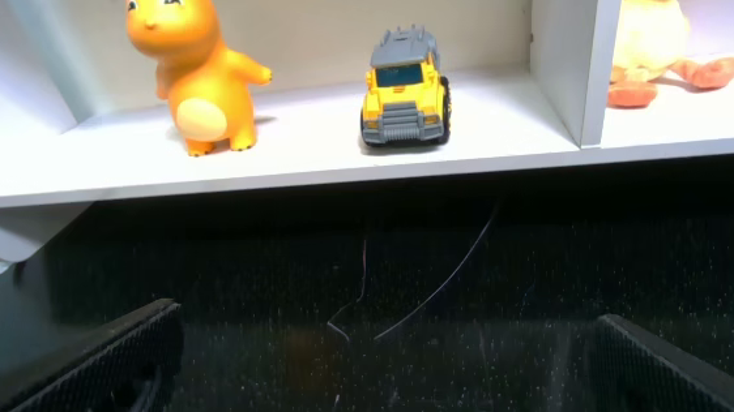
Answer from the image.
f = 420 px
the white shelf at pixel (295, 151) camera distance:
34.1 cm
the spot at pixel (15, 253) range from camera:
43.7 cm
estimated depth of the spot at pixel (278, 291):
34.1 cm
